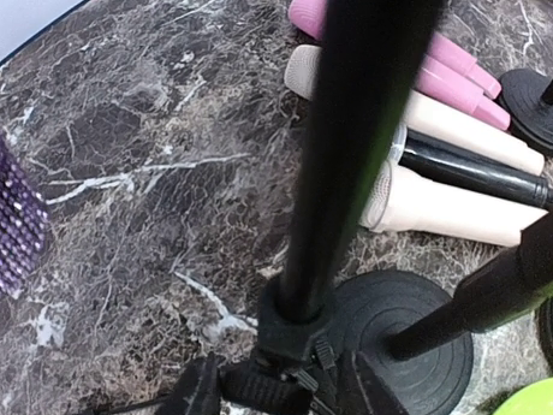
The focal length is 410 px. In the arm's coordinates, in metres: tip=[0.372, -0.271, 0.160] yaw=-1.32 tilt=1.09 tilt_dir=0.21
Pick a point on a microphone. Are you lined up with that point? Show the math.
Microphone: at (408, 202)
Spot straight below the gripper: (278, 369)
Offset right in the picture ~ 0.092 m
Offset up in the picture ~ 0.113 m
Picture right, in the arm's axes = (cos(yaw), sin(yaw)) = (cos(-1.32), sin(-1.32)) = (0.248, -0.969)
Picture up, in the arm's axes = (-sin(yaw), cos(yaw)) = (0.969, 0.248)
Move = offset right * picture right + offset up * picture up = 0.092 * (0.248, -0.969) + 0.113 * (0.969, 0.248) = (0.132, -0.061) m
New position = tip + move = (0.372, -0.271) + (0.132, -0.061) = (0.504, -0.332) m
Length of the move = sqrt(0.132**2 + (-0.061)**2) = 0.145 m
Lined up (within 0.02 m)? 0.145 >= 0.02, so no
